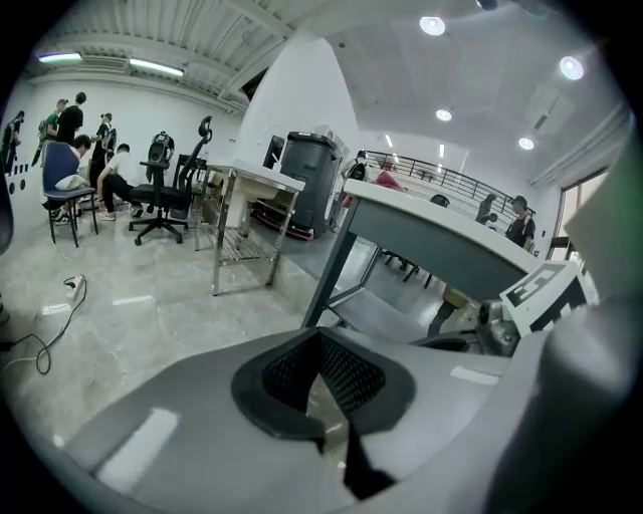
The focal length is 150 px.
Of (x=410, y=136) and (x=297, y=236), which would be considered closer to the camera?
(x=297, y=236)

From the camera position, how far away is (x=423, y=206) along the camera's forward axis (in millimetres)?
220

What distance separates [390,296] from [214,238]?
1783 mm

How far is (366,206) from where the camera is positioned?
29.7 cm

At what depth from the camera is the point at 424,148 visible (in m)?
4.822

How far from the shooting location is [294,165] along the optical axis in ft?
4.362

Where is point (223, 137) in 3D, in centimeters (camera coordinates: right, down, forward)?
(-247.3, -312.8, 309.5)

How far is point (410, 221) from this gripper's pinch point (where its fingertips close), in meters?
0.238

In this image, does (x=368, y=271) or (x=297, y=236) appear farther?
(x=297, y=236)

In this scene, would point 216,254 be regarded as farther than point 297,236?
No

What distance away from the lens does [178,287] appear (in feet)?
2.386

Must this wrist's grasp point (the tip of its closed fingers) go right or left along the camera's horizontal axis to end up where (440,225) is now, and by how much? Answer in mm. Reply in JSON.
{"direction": "right", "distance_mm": 198}

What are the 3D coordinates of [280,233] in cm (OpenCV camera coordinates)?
(-23.6, -13.3, 100.4)

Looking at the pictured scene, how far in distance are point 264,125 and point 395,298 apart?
6.113ft

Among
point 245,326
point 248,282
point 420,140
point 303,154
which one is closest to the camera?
point 245,326

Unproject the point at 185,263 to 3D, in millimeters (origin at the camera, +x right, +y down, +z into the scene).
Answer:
(-987, 81, 938)

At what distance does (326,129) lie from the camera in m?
2.303

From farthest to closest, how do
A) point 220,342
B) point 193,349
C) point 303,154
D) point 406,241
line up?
point 303,154 → point 220,342 → point 193,349 → point 406,241

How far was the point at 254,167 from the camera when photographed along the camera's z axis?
0.640m

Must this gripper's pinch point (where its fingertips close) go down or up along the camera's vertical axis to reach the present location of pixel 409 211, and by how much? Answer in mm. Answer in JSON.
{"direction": "up", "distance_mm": 127}

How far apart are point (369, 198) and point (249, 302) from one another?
902 millimetres

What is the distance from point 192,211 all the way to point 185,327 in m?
2.260

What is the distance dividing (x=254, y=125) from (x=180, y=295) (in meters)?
1.464

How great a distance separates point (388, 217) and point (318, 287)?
23.2cm

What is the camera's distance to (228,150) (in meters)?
3.407

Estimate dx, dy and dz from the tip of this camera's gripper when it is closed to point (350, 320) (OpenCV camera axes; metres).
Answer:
(0.095, 0.150, 0.314)

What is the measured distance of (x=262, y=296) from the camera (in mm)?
984
